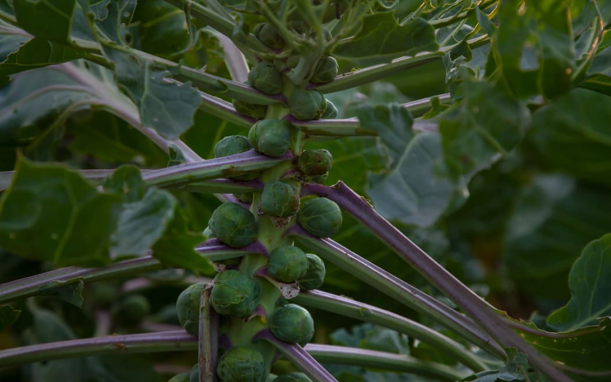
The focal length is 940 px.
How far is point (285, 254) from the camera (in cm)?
60.3
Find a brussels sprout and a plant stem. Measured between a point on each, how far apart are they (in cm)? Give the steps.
Brussels sprout: at (189, 307), depth ≈ 63.2 cm
Plant stem: at (398, 290), depth ≈ 63.4 cm
Gap in the image plane ≈ 14.0 cm
Depth gap = 63.4 - 63.2 = 0.2 cm
Straight-line distance = √(gap in the image plane² + depth gap²) = √(14.0² + 0.2²) = 14.0 cm
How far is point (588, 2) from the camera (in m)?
0.588
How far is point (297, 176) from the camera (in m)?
0.622
